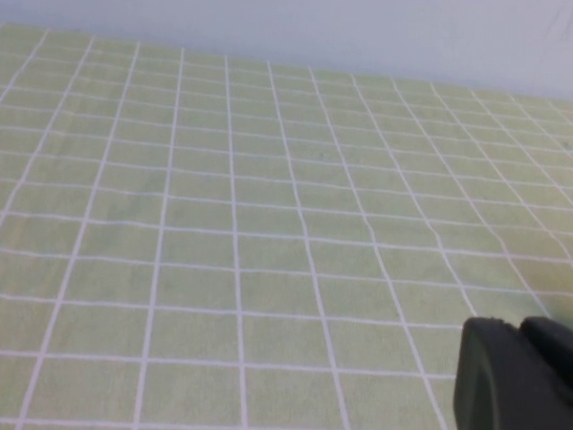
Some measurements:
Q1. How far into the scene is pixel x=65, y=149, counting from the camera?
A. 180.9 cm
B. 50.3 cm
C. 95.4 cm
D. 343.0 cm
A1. B.

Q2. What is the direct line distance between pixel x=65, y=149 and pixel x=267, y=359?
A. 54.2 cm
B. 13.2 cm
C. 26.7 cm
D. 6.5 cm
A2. C.

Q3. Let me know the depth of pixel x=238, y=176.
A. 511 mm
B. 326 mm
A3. A.

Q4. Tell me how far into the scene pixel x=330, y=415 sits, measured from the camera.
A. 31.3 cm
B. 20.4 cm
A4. A.

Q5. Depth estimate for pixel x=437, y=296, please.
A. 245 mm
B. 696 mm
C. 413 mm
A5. C.

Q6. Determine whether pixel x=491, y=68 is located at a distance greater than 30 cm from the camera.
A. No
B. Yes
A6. B.

